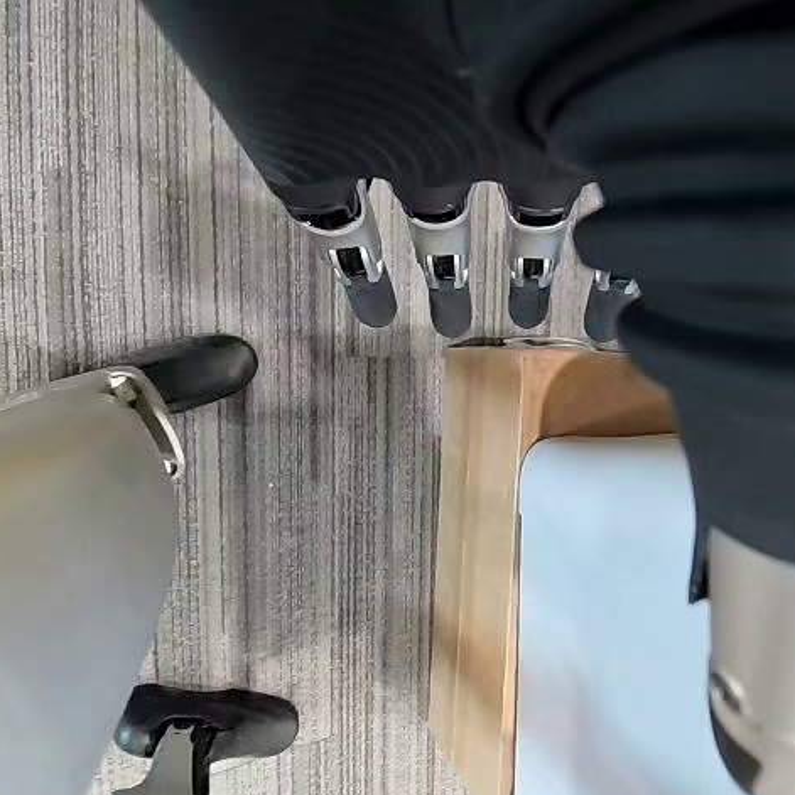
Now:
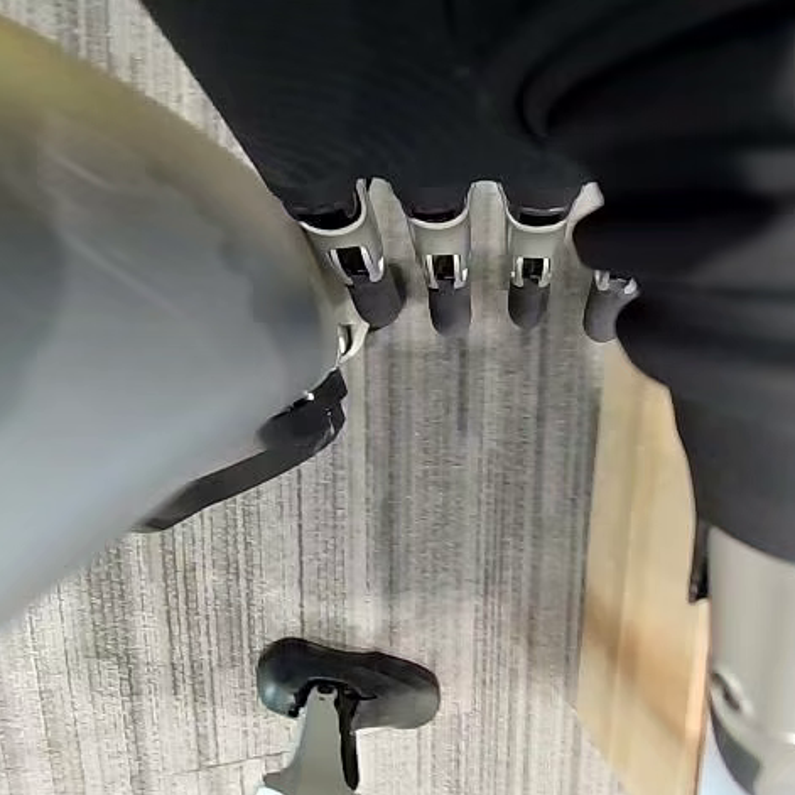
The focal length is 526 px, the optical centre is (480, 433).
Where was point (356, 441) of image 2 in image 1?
[210, 495]
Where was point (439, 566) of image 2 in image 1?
[295, 604]
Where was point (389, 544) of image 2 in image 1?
[244, 588]
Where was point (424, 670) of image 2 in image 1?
[282, 701]
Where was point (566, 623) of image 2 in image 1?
[416, 645]
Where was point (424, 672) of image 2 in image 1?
[282, 702]
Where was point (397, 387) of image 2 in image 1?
[251, 443]
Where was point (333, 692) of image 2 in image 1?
[189, 727]
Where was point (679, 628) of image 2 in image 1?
[495, 638]
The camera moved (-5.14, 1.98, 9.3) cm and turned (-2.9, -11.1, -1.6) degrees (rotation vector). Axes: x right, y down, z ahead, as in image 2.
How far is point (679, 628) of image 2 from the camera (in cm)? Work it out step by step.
In image 1: (495, 638)
Lens distortion: small
Corrected for the turn = (495, 638) rotated by (2.9, 11.1, 1.6) degrees = (592, 614)
Parallax in x = 592 − 679 = -87 px
Pixels from centre = 592 − 480 = 112 px
Depth = (focal length × move right − pixels from centre × move ahead) ÷ parallax = (526 × (-5.14) − 112 × 9.3) ÷ (-87) = (-2703.64 − 1041.6) ÷ (-87) = -3745.24 ÷ (-87) = 43.0 cm
